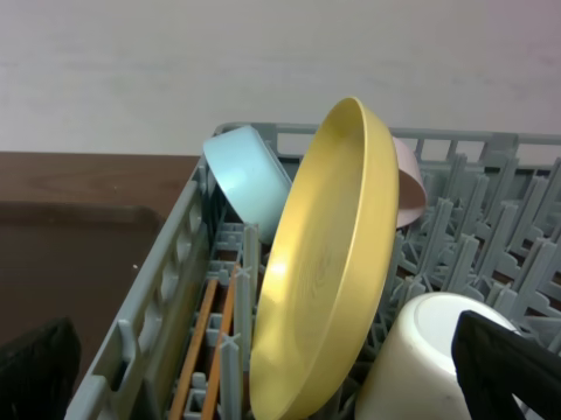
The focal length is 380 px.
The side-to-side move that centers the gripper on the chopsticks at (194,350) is 4.6 cm to the left.
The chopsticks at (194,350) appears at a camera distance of 26.8 cm.
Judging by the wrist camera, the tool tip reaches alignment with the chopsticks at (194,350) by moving down.
